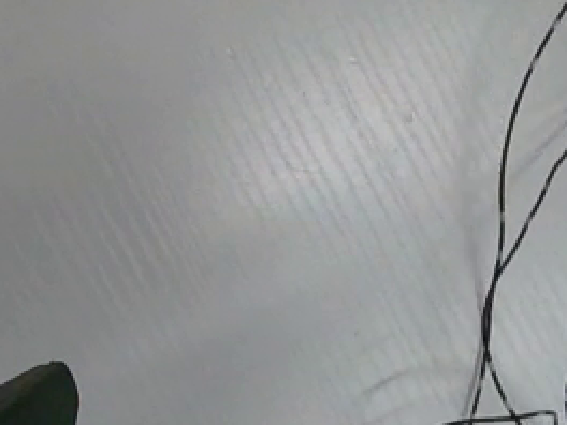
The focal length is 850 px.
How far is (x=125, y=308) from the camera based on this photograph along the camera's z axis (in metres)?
0.261

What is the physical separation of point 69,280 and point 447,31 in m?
0.143

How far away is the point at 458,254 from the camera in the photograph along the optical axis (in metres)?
0.274

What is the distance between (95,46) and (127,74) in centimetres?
1.2

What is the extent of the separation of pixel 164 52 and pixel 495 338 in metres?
0.142

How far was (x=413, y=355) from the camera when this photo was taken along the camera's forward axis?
0.899 ft

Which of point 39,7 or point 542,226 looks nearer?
point 39,7

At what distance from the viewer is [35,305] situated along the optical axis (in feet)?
0.844

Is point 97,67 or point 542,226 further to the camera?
point 542,226

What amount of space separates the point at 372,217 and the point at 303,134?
0.114ft

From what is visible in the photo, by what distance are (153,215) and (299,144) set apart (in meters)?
0.051

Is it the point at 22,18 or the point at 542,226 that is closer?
the point at 22,18

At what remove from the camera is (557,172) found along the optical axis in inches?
10.91

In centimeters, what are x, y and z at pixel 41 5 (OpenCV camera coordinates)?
(-7.3, -6.1, 25.4)

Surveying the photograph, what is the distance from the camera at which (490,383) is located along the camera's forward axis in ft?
0.913

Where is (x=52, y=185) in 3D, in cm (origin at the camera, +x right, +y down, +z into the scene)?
(-7.2, -0.7, 25.6)

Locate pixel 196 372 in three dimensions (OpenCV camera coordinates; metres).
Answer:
(-0.030, 0.052, 0.265)

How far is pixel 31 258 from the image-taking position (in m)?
0.256

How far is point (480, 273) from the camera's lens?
0.904 feet

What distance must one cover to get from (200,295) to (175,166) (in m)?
0.041

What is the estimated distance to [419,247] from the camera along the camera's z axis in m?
0.272
